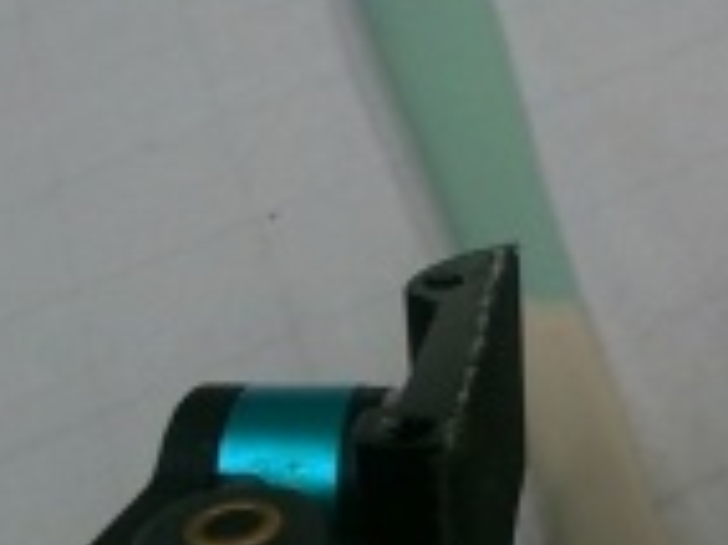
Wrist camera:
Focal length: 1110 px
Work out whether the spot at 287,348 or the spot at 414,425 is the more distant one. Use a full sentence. Of the pair the spot at 287,348 and the spot at 414,425, the one farther out is the spot at 287,348.
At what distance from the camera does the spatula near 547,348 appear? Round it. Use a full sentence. In this image, the depth of the spatula near 547,348 is roughly 12 centimetres.
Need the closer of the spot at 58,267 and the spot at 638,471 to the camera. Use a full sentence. Weighing the spot at 58,267 against the spot at 638,471 for camera distance, the nearer is the spot at 638,471.
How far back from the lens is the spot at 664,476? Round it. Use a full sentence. The photo places the spot at 664,476 at a depth of 11 centimetres.
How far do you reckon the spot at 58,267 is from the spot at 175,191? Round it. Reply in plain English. Straight-line distance, the spot at 58,267 to the spot at 175,191: 2 centimetres.
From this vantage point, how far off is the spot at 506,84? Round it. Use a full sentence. The camera sees the spot at 506,84 at a depth of 15 centimetres.
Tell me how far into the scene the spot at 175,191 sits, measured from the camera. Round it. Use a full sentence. Measured from the camera, the spot at 175,191 is 16 centimetres away.
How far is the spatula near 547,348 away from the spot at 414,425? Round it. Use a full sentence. The spatula near 547,348 and the spot at 414,425 sit about 6 centimetres from each other.
